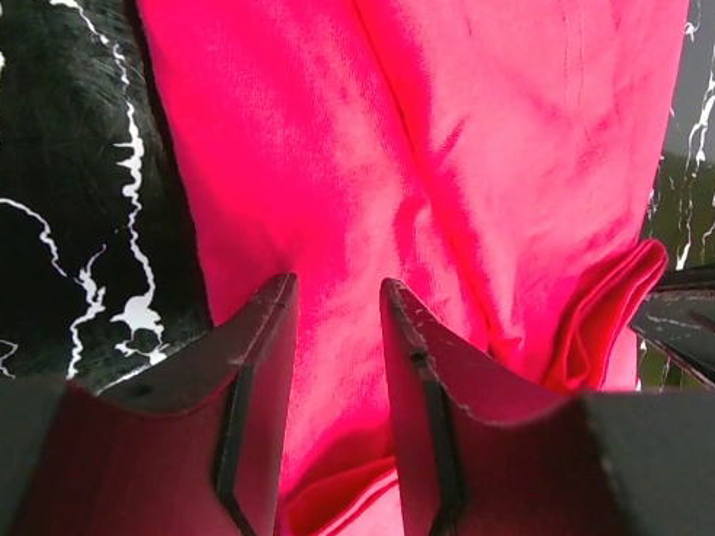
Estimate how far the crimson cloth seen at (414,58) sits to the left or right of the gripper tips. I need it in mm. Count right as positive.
21
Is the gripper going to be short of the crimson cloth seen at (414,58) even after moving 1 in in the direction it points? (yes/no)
Yes.
